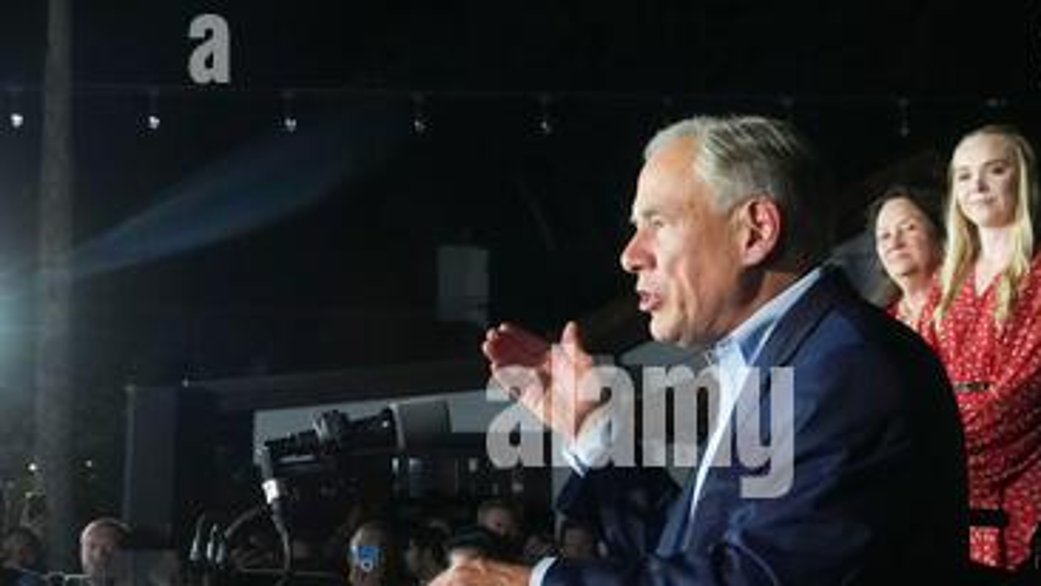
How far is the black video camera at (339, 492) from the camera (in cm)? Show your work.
Edge pixels: (261, 507), (451, 433)
True size ≈ 26.9 cm
Apparent size = √((451 − 261)² + (507 − 433)²) = 204 px
Focal length ≈ 1750 px
Depth = focal length × true size ÷ apparent size = 1750 × 26.9 ÷ 204 = 230.8 cm
